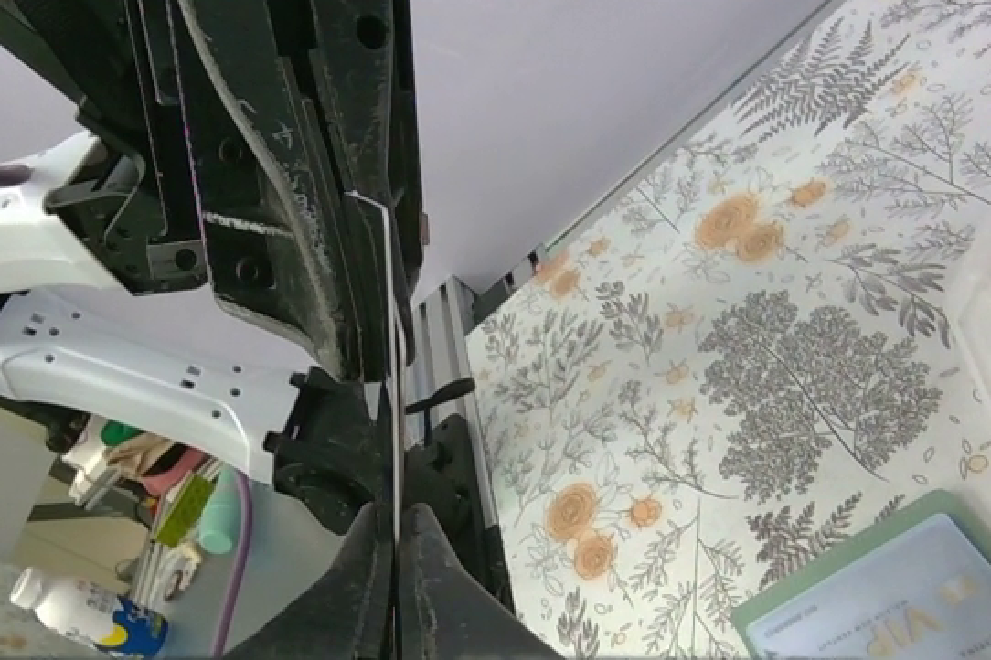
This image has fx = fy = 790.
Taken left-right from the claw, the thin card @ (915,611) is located 19.7 cm right.
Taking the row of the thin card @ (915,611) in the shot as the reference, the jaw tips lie above it.
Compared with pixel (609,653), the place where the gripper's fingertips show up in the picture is higher.
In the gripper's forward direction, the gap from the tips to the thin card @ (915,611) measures 5.5 cm.
